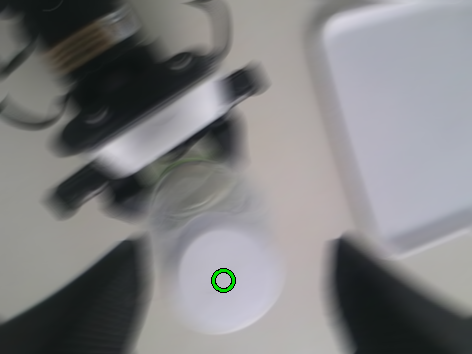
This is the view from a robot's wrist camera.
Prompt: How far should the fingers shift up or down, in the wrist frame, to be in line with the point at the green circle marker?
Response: 8 millimeters down

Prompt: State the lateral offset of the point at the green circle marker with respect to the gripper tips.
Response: 5 millimeters left

